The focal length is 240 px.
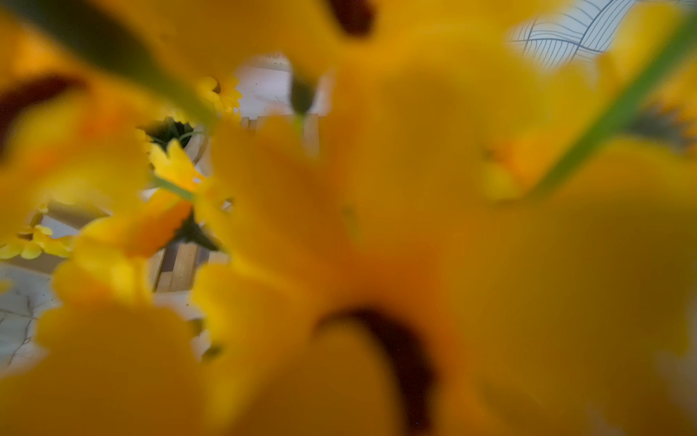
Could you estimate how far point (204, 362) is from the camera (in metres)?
0.04

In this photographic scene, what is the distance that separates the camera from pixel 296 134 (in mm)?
49

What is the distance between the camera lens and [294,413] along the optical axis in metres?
0.04

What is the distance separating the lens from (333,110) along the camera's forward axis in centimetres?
5.0

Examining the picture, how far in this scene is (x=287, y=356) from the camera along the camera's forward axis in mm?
57

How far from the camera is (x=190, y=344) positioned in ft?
0.15

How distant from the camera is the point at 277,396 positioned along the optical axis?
0.07 m

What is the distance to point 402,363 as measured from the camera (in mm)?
67

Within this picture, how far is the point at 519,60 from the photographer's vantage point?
46mm

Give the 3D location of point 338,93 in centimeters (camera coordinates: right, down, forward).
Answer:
(-0.1, -2.2, 4.9)
